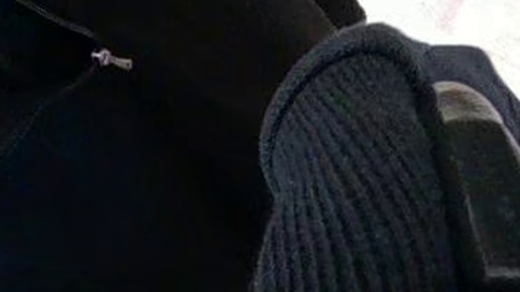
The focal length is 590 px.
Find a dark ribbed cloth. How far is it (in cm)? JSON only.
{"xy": [332, 123], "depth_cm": 7.1}
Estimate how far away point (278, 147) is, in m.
0.076
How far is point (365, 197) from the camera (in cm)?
6.2
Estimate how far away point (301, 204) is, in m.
0.066
